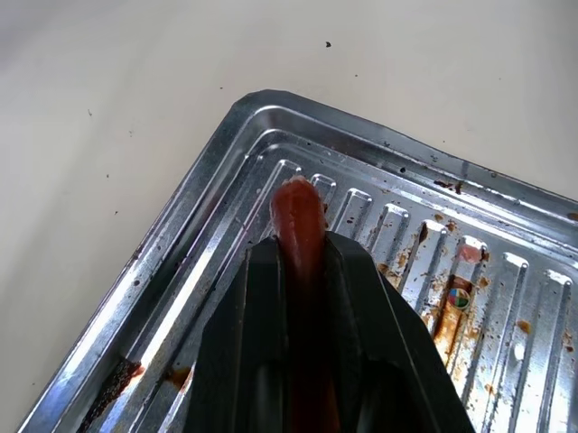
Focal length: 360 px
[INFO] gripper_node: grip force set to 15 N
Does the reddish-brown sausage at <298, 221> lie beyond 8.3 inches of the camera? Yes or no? no
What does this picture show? A black gripper holds a reddish-brown sausage over a stained, ridged metal tray on a pale surface.
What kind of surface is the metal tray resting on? It rests on a plain, off-white surface with a few dark crumbs or specks on it.
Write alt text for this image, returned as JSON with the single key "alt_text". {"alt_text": "Black gripper fingers holding a reddish-brown sausage above a ridged metal tray with brown stains"}
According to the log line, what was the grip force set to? The grip force was set to 15 N.
